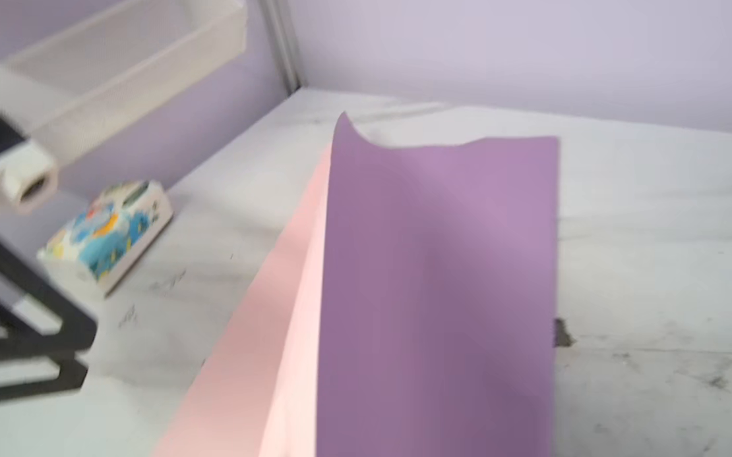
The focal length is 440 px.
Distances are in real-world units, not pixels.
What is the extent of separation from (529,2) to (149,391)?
0.540 m

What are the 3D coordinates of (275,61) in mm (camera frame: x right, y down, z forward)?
(-165, -277, 772)

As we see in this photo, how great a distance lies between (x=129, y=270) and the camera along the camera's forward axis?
1.619 feet

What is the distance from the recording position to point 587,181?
1.502ft

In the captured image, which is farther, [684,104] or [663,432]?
[684,104]

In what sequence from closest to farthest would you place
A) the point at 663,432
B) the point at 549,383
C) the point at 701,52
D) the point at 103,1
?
the point at 663,432 → the point at 549,383 → the point at 701,52 → the point at 103,1

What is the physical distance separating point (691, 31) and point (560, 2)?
0.380 feet

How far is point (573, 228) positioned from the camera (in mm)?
416

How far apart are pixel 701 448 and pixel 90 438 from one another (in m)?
0.415

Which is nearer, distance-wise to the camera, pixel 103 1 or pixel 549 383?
pixel 549 383

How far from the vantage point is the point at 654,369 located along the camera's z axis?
315mm

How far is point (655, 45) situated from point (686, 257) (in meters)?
0.219

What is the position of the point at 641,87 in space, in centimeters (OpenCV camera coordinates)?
(27.2, -13.4, 51.0)

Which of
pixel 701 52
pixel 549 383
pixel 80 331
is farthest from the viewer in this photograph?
pixel 701 52

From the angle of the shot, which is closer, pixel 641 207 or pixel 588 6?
pixel 641 207

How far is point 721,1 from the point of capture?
441 millimetres

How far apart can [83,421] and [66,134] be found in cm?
26.5

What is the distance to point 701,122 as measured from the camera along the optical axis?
49.7 centimetres

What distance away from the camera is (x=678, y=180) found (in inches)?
17.19

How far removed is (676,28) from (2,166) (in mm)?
560

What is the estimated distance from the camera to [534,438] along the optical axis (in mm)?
292

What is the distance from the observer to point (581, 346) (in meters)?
0.333

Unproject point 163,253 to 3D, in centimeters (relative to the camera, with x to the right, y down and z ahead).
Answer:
(-24.7, 2.9, 50.4)
